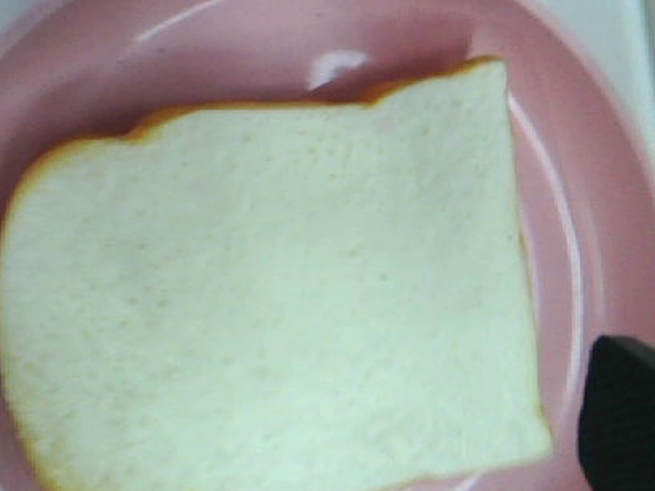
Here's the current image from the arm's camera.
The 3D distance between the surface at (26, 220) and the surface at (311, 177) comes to 6.4cm.
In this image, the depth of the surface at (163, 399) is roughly 17.6cm.
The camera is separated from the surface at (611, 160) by 22.1cm.
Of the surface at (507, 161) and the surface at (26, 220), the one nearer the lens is the surface at (26, 220).
